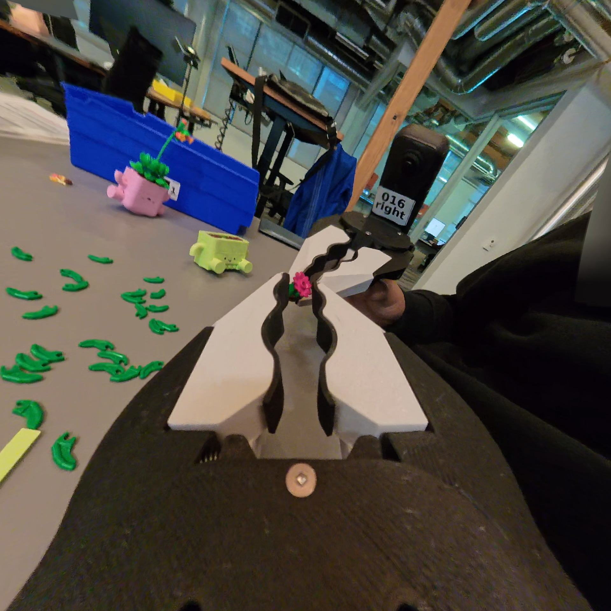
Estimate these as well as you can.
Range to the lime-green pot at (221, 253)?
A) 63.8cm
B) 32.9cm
B
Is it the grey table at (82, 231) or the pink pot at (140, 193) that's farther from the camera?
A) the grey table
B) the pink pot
B
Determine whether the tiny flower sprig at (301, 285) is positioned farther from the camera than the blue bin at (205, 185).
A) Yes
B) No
B
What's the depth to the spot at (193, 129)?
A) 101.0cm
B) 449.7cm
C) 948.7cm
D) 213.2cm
B
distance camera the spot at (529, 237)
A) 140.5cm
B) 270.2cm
B
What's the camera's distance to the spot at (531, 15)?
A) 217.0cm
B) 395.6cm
A
